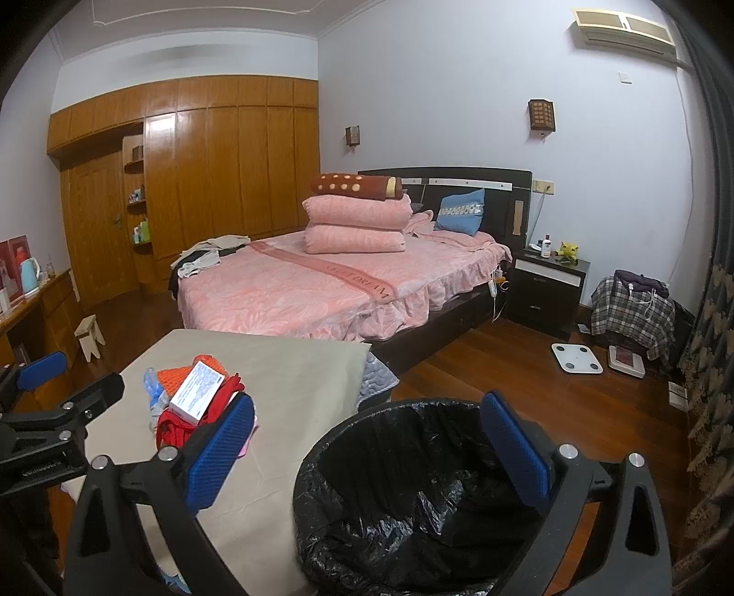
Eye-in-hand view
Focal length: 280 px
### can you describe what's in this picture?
a bedroom with a pink-covered bed, wooden wardrobes and a nightstand, seen past robot gripper jaws with a black-lined bin and a covered table holding a small pile of items in front.

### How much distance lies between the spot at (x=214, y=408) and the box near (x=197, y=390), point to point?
Approx. 41 millimetres

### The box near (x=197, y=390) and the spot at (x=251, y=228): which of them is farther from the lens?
The spot at (x=251, y=228)

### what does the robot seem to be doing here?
probably clearing items off the table

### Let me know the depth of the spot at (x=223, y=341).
Approx. 650 millimetres

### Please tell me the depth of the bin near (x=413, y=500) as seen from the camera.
Approx. 389 millimetres

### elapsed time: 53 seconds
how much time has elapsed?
53 seconds have elapsed.

